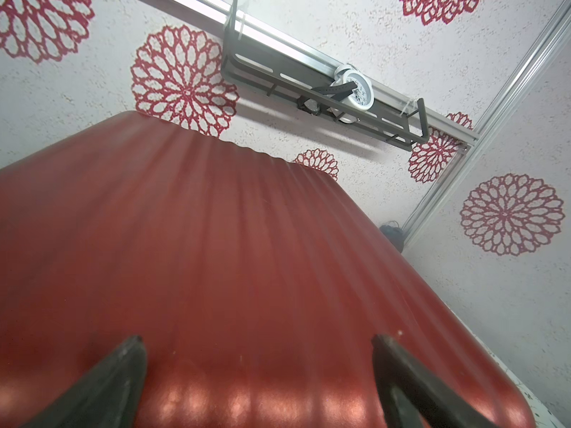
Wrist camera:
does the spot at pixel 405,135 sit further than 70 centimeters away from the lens nope
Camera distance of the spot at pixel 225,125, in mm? 512 millimeters
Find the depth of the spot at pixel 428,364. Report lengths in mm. 159 millimeters
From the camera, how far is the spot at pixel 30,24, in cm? 32.8 centimeters
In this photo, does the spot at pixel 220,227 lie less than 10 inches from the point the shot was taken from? yep
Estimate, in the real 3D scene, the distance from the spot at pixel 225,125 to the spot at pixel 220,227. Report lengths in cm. 38.2 centimeters
